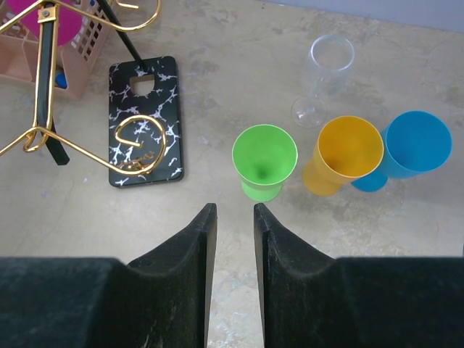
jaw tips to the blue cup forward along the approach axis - 20.9 centimeters
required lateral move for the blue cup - right
